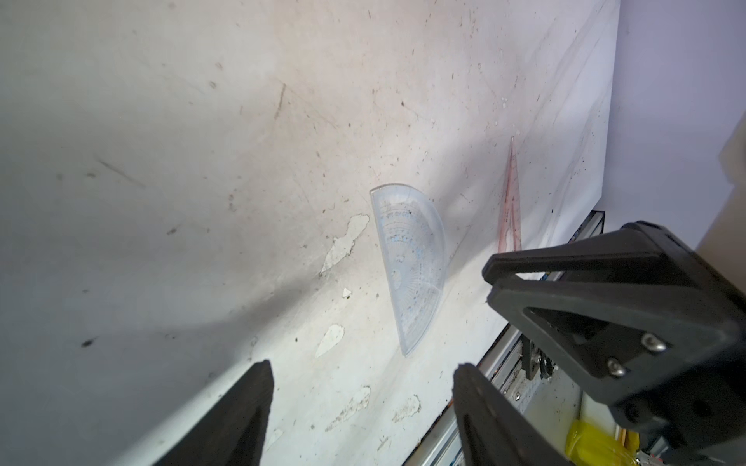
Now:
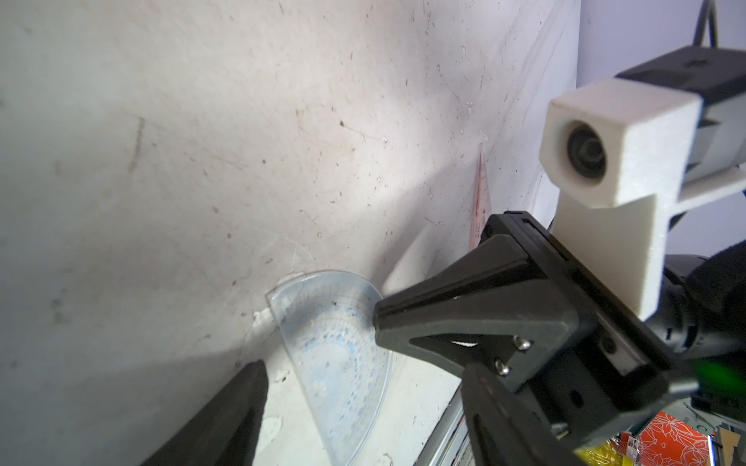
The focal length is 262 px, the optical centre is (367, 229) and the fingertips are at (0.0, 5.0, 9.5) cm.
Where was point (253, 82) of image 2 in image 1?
[347, 66]
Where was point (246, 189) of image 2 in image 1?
[337, 143]
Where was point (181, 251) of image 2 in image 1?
[296, 180]
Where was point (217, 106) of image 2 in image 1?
[325, 81]
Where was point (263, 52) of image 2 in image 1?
[355, 45]
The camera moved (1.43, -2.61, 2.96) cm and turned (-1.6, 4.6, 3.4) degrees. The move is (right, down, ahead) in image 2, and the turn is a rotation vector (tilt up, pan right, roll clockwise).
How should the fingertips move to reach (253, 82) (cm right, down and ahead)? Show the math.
In image 1: (347, 66)
Lens distortion: small
Without the rotation = (347, 66) rotated by (1.6, -4.6, -3.4) degrees = (315, 56)
Parallax in x = 315 - 253 = 62 px
Pixels from centre = 315 - 367 = -52 px
Depth = (focal length * move right - pixels from centre * move ahead) / parallax = (262 * 1.43 - (-52) * 2.96) / 62 = (374.66 - (-153.92)) / 62 = 528.58 / 62 = 8.5 cm
Right of the camera: about -3.7 cm
Down from the camera: about -4.5 cm
From the fingertips = (right, down, depth) - fingertips = (-3.7, -4.5, 8.5) - (0.0, 5.0, 9.5) = (-3.7, -9.5, -1.0) cm
Between the fingers? no
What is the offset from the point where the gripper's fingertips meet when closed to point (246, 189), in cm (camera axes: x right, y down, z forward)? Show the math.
In image 1: (337, 143)
Lens distortion: small
Without the rotation = (337, 143) rotated by (1.6, -4.6, -3.4) degrees = (310, 136)
Parallax in x = 310 - 246 = 64 px
Pixels from centre = 310 - 367 = -57 px
Depth = (focal length * move right - pixels from centre * move ahead) / parallax = (262 * 1.43 - (-57) * 2.96) / 64 = (374.66 - (-168.72)) / 64 = 543.38 / 64 = 8.5 cm
Right of the camera = (x - centre x) * depth / focal length = (246 - 367) * 8.5 / 262 = -3.9 cm
Down from the camera = (y - centre y) * depth / focal length = (189 - 229) * 8.5 / 262 = -1.3 cm
From the fingertips = (right, down, depth) - fingertips = (-3.9, -1.3, 8.5) - (0.0, 5.0, 9.5) = (-3.9, -6.3, -1.0) cm
Between the fingers? no
